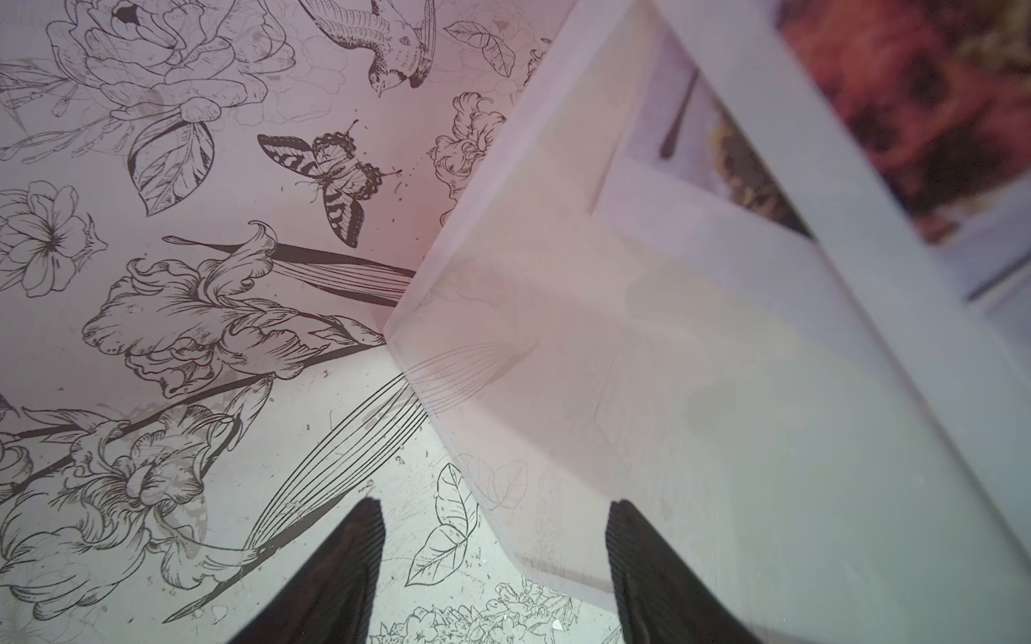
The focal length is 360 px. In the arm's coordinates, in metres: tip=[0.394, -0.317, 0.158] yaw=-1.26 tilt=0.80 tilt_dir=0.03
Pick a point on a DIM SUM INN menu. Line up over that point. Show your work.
DIM SUM INN menu: at (821, 164)
Where the gripper would land: (437, 469)
Error right in the picture: about 0.033 m
Error up in the picture: about 0.058 m
Picture right, in the arm's axes = (cos(yaw), sin(yaw)) = (cos(-1.26), sin(-1.26)) = (0.306, -0.952)
Picture up, in the arm's axes = (-sin(yaw), cos(yaw)) = (0.952, 0.306)
Move = error right * picture right + error up * picture up = 0.033 * (0.306, -0.952) + 0.058 * (0.952, 0.306) = (0.065, -0.014) m
New position = tip + move = (0.394, -0.317) + (0.065, -0.014) = (0.459, -0.331) m
Distance to move = sqrt(0.065^2 + (-0.014)^2) = 0.066 m
Lined up already (within 0.02 m)? 0.066 >= 0.02, so no
